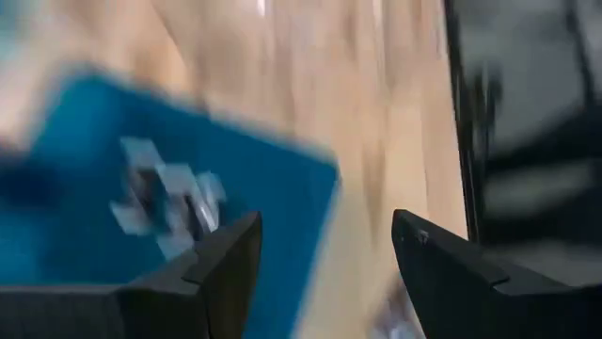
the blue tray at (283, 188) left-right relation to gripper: left
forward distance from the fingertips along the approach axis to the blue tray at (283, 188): 21.2 cm
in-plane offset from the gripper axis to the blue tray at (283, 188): left: 3.2 cm, down: 7.6 cm
